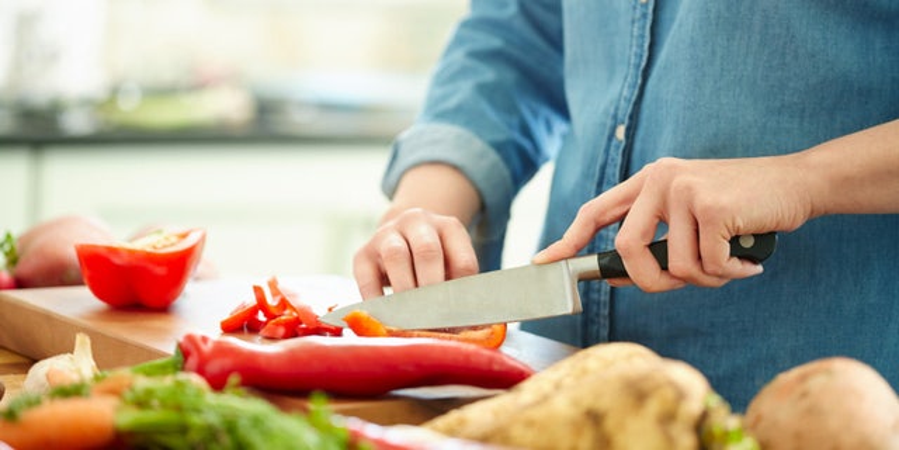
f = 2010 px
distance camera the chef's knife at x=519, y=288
Approximately 125.0cm.
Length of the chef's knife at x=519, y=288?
Looks like 28.8cm.
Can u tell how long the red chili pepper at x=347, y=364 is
I'd guess 19.3cm.
